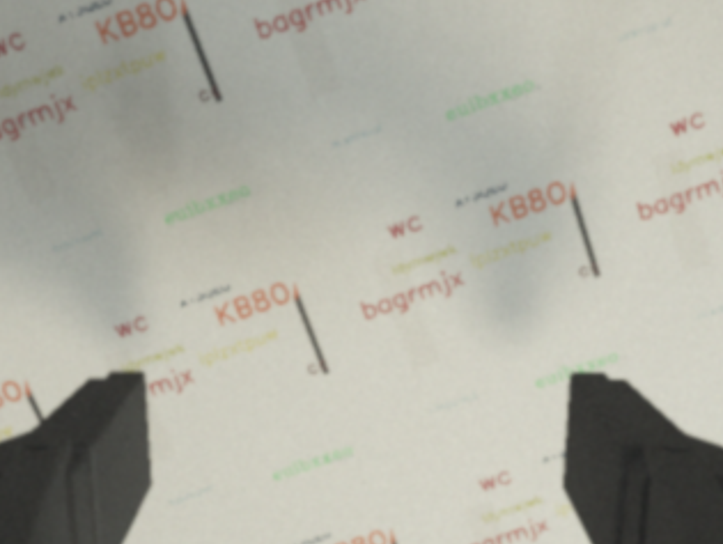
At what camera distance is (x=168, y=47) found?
0.171m

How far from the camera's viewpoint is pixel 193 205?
178 mm

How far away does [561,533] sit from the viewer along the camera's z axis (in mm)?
199

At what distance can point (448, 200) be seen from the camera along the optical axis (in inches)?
7.10

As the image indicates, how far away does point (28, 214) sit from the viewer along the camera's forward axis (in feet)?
0.581

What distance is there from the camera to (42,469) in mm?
108

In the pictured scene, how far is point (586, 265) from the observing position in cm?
18.5

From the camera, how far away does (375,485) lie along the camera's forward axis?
0.195 m

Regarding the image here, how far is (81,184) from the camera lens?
6.93 inches
